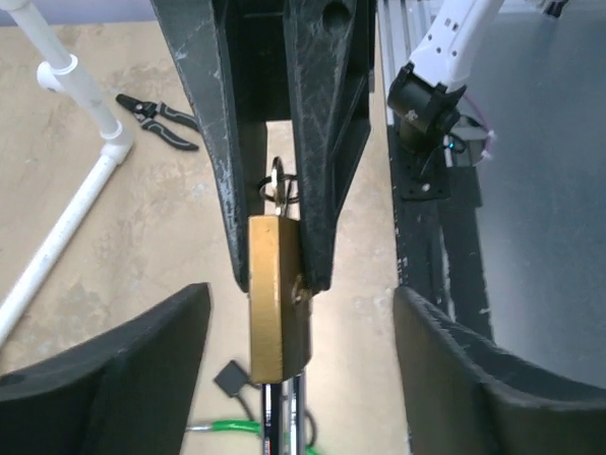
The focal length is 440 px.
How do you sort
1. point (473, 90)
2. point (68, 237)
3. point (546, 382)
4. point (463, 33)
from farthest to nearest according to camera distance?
point (473, 90)
point (68, 237)
point (463, 33)
point (546, 382)

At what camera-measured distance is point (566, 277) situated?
1.814ft

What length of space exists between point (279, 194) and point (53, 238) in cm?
57.0

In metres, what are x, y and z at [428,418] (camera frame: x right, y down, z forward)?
(0.029, 0.043, 0.098)

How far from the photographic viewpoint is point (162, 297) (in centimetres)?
59.2

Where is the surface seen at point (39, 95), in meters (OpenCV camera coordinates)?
(-0.441, -0.221, 0.745)

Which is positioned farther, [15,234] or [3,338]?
[15,234]

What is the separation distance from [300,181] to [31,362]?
592 mm

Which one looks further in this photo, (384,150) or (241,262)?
(384,150)

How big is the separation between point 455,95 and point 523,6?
38.7 centimetres

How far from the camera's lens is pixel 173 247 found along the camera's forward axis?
0.619 meters

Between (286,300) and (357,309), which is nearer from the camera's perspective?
(286,300)

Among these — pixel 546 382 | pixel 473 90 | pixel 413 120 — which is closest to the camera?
pixel 546 382

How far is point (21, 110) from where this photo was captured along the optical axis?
734 millimetres

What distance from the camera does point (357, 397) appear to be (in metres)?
0.526

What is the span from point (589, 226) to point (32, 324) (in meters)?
0.762

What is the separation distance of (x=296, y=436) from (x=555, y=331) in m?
0.516

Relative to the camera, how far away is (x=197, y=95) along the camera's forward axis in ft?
0.425

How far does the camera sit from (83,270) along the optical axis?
616 mm

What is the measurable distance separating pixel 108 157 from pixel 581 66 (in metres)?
0.753

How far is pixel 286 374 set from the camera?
0.395 ft

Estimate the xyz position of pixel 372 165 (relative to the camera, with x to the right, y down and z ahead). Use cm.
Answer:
(10.4, -9.2, 64.6)

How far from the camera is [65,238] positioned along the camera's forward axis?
2.023ft
